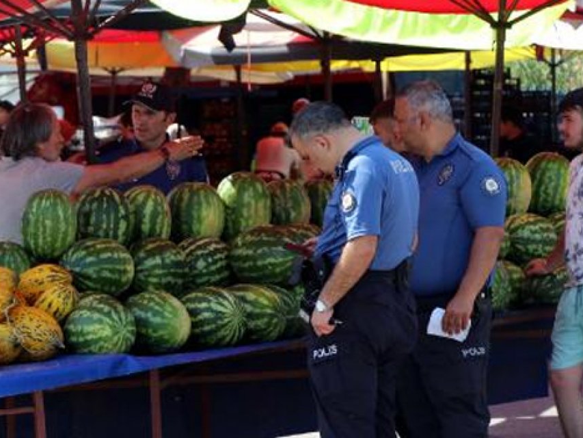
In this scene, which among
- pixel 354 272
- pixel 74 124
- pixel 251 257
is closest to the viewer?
pixel 354 272

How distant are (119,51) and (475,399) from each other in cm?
900

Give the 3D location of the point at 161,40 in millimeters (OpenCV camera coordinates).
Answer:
(-1183, -1623, 12878)

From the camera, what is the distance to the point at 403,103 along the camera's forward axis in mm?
6105

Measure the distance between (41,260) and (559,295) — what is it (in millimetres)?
2887

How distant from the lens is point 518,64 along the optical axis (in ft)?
101

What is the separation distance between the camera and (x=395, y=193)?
543cm

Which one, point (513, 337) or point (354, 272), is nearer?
point (354, 272)

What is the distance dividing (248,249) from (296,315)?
38cm

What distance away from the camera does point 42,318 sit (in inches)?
215

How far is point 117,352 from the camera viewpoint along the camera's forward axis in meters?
5.60

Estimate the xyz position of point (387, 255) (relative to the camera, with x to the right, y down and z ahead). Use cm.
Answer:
(38, 14, 549)

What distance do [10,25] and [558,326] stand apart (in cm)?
509

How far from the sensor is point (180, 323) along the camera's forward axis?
5836 mm

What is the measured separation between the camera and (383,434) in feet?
19.0

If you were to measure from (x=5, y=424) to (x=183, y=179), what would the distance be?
235cm

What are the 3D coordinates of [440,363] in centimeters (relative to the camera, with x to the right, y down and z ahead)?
(64, 62, 605)

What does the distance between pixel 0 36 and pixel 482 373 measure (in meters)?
8.05

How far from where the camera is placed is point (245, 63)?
45.7 ft

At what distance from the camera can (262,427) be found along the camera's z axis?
22.7 feet

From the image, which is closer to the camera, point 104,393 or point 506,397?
point 104,393

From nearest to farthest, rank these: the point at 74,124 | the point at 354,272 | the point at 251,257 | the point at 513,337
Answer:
the point at 354,272, the point at 251,257, the point at 513,337, the point at 74,124

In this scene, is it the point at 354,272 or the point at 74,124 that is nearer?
the point at 354,272
